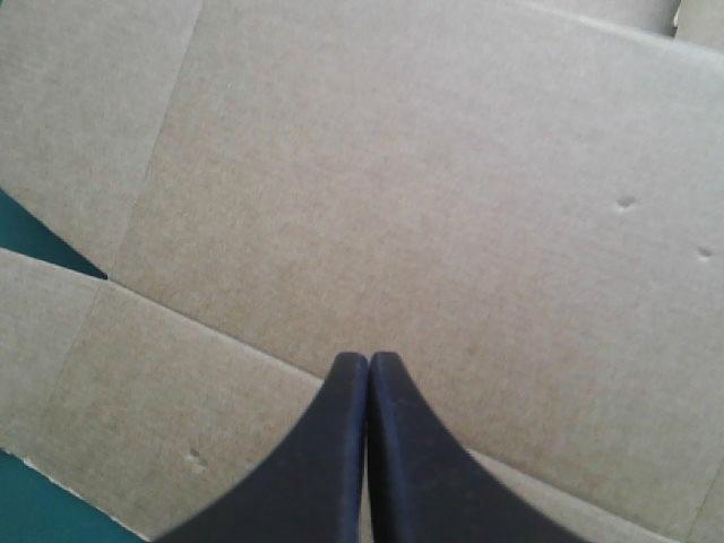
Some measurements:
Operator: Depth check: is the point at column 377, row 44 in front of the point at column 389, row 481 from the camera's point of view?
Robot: nope
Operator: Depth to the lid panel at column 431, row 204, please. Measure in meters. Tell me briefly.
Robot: It's about 0.262 meters away.
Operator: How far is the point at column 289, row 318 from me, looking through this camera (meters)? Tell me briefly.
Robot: 0.269 meters from the camera.
